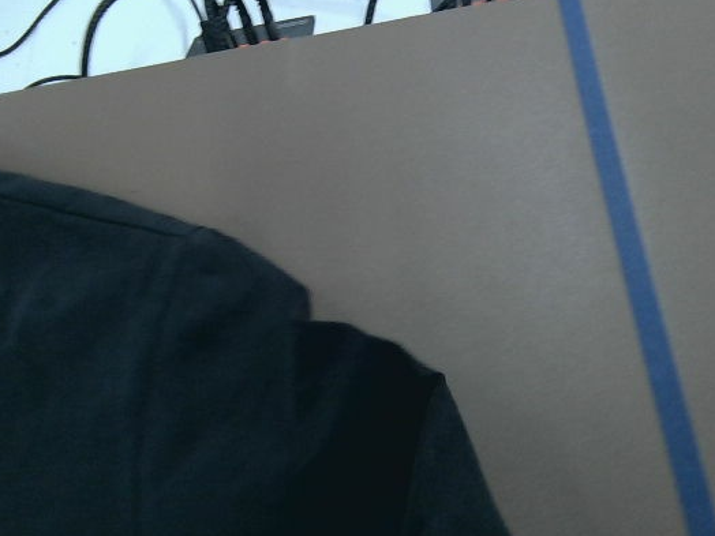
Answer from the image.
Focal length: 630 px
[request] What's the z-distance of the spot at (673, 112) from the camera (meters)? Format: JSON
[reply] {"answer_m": 0.268}
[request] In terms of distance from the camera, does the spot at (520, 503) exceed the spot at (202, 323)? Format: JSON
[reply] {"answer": false}
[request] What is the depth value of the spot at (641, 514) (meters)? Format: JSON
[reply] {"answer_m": 0.207}
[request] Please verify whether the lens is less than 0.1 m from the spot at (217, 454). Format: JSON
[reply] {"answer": false}
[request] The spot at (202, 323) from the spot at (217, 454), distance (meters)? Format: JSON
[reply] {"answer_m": 0.055}
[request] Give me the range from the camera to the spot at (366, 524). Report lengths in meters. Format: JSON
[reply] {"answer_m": 0.215}
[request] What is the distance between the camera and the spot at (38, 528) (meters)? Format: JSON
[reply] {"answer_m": 0.234}
